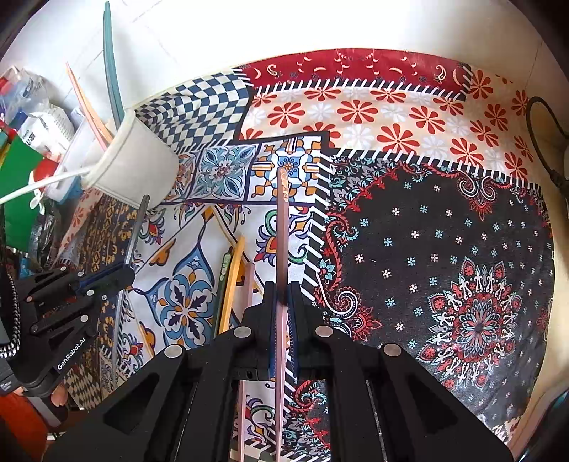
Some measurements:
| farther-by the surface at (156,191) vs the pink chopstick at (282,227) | 3.4 inches |
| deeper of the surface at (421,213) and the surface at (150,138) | the surface at (150,138) |
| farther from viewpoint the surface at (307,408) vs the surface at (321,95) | the surface at (321,95) |
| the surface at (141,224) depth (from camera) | 6.7 inches |
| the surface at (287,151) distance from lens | 7.3 inches |
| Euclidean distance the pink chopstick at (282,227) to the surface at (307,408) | 5.2 inches |
